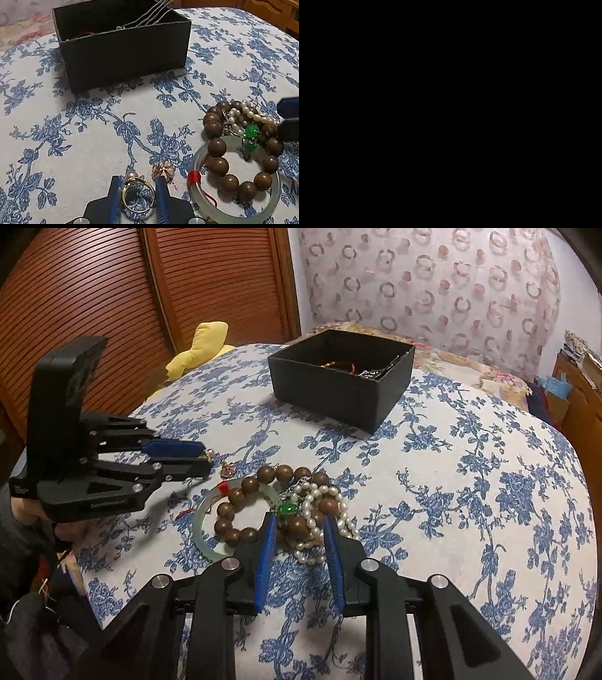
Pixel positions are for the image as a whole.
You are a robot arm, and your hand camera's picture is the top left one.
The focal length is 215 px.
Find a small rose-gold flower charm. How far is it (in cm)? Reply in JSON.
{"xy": [163, 169], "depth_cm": 14.1}
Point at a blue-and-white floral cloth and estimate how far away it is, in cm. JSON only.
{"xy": [0, 136], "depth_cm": 16.6}
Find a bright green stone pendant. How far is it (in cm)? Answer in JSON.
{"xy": [252, 133], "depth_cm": 14.8}
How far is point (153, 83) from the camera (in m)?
0.211
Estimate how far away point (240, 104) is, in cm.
16.7
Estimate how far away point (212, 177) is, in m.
0.142
